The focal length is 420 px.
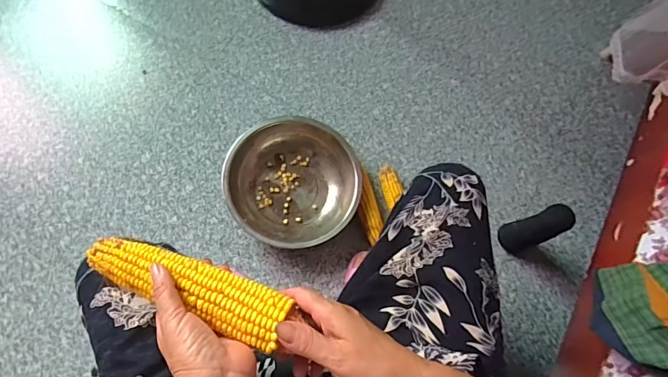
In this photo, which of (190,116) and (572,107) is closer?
(190,116)

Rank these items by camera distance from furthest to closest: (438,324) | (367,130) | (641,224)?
(367,130)
(641,224)
(438,324)

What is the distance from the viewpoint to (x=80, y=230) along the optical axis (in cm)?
84.0

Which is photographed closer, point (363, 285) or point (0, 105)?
point (363, 285)

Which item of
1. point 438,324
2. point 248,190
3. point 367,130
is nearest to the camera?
point 438,324

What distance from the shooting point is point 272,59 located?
3.383 feet

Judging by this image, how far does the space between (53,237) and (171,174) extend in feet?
0.907

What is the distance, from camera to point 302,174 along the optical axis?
0.938 meters

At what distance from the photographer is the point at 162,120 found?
0.944m

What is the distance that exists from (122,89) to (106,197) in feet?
0.899

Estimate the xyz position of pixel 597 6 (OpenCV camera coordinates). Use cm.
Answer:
(72.5, -50.5, 122.8)

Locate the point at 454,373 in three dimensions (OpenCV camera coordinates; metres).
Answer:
(0.087, 0.135, 0.318)

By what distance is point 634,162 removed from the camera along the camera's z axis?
833mm

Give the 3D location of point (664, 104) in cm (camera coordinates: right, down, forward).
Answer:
(62.7, -16.3, 86.4)

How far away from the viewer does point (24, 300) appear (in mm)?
783

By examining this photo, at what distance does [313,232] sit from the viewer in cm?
89.1

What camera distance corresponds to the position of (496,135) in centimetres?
104.8

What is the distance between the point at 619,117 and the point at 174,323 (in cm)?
120.4

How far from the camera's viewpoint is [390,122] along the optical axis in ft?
3.347

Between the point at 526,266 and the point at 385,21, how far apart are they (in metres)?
0.690

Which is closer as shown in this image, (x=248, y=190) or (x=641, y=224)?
(x=641, y=224)

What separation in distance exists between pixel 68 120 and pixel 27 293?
1.293ft

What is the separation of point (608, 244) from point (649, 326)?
0.891 feet
